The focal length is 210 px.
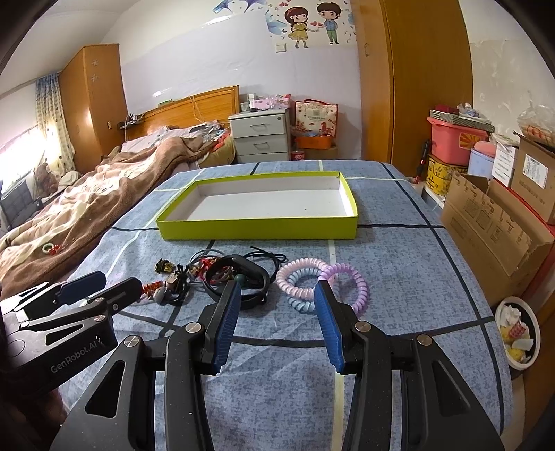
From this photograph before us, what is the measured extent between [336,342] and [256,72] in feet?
6.626

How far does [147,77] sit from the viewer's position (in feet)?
5.032

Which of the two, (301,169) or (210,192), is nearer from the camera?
(210,192)

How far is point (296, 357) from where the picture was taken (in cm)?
14.5

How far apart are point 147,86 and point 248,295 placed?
8.458 feet

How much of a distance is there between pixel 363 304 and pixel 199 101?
6.738 feet

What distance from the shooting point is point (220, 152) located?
4.254 ft

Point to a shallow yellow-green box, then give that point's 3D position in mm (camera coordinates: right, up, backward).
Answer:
[256, 230], at (-23, 4, -260)

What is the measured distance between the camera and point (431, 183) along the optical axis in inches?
34.78

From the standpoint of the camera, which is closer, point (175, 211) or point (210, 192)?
point (175, 211)

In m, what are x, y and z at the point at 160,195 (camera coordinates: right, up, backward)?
(-0.272, 0.088, -0.446)

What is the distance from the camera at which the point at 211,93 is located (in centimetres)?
154.6

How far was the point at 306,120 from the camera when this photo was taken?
1529mm

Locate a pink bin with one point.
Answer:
(454, 138)

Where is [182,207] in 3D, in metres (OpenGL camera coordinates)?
(-0.163, 0.045, -0.348)

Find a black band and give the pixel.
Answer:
(239, 279)

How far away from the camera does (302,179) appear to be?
14.47 inches

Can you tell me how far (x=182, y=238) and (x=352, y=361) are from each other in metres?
0.278

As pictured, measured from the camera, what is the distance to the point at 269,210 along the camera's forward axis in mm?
327

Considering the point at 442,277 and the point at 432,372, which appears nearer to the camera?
the point at 432,372
